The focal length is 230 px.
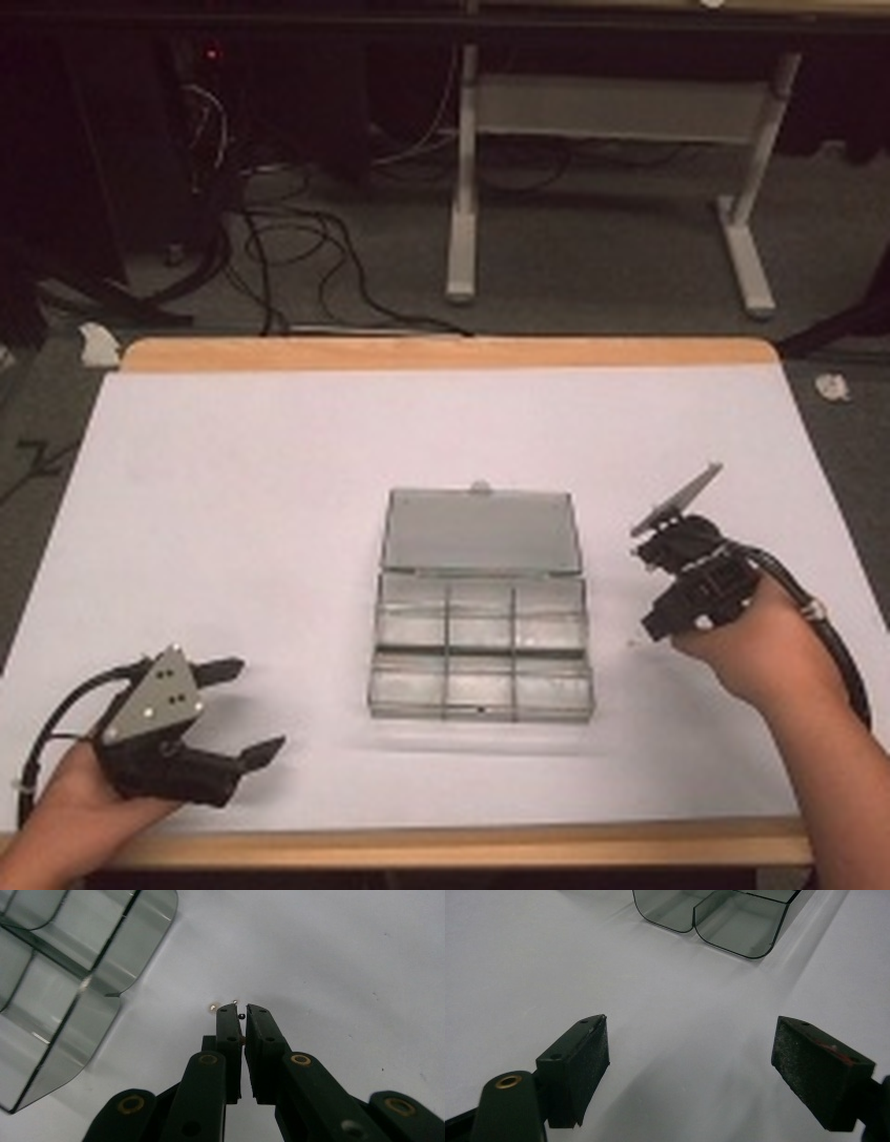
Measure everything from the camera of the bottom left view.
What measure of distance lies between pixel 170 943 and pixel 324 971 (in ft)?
0.285

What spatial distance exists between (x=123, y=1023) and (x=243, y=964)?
78 millimetres

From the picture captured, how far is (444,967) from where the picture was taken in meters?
0.121

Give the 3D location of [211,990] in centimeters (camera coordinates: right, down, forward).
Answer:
(-0.6, -1.4, 12.9)

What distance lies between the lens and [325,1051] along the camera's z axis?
129 mm

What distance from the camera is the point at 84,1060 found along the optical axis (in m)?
0.136

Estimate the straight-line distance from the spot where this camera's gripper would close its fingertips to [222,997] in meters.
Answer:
0.026

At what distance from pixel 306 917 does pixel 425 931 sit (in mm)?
63

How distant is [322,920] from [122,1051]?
0.136m

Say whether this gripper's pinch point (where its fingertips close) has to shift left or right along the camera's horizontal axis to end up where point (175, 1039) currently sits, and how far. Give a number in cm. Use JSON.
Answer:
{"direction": "left", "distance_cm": 3.6}

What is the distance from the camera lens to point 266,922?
124mm

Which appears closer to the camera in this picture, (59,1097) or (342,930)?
(342,930)

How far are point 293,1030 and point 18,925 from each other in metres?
0.155

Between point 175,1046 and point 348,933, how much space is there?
11.4 centimetres

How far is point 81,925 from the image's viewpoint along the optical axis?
12.9 cm

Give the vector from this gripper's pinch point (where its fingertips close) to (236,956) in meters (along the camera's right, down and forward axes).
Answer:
(-0.001, -0.039, 0.014)

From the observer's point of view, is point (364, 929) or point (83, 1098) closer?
point (364, 929)

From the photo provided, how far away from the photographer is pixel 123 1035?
0.135 metres

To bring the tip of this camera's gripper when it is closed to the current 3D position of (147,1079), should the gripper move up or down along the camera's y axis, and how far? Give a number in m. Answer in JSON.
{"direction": "down", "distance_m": 0.032}

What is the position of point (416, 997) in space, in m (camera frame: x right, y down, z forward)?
(0.106, -0.010, 0.123)

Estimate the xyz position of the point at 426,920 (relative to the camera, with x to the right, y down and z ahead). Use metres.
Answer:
(0.107, -0.050, 0.119)

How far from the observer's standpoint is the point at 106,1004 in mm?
133

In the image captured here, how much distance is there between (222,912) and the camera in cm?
12.4

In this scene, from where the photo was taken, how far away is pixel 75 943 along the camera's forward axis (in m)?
0.130
